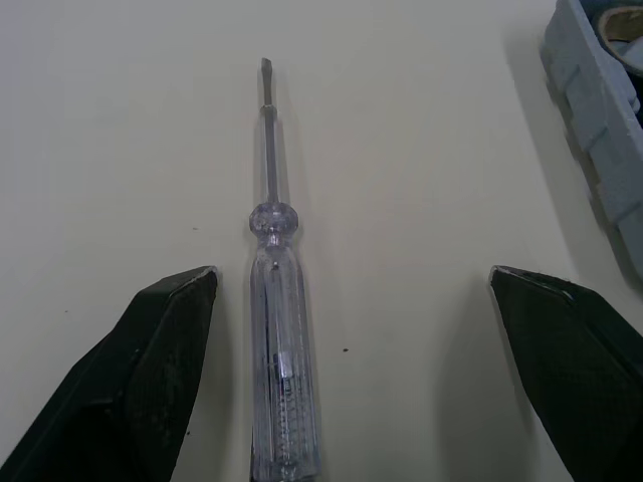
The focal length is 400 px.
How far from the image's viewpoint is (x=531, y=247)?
0.109 meters

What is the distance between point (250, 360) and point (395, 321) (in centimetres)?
3.7

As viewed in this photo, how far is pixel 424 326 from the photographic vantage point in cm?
10.0

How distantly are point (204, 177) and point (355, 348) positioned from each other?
0.067 meters

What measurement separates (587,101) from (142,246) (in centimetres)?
13.6

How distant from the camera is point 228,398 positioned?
0.301 ft

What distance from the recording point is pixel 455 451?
0.285 feet

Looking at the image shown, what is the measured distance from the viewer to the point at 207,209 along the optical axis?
0.115 meters

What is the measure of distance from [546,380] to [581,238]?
52 mm

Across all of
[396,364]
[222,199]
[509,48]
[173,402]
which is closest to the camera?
[173,402]

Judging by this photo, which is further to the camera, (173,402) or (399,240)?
(399,240)

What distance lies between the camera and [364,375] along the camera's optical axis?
0.095 m

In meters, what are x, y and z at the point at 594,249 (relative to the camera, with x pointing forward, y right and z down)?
(0.108, 0.075, 0.002)

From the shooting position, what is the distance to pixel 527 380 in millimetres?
83

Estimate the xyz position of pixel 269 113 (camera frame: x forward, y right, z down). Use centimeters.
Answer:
(12.4, -1.7, -4.0)

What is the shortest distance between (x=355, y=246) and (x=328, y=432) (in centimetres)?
4.7

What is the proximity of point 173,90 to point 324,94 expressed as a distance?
2.03 inches

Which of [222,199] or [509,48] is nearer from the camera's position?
[222,199]

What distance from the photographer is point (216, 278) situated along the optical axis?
4.01 inches

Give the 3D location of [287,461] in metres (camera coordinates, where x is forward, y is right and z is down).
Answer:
(0.081, -0.007, 0.045)

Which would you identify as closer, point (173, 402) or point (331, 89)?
point (173, 402)

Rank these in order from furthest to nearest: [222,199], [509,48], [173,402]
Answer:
[509,48]
[222,199]
[173,402]

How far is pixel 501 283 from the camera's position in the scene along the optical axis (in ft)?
0.312
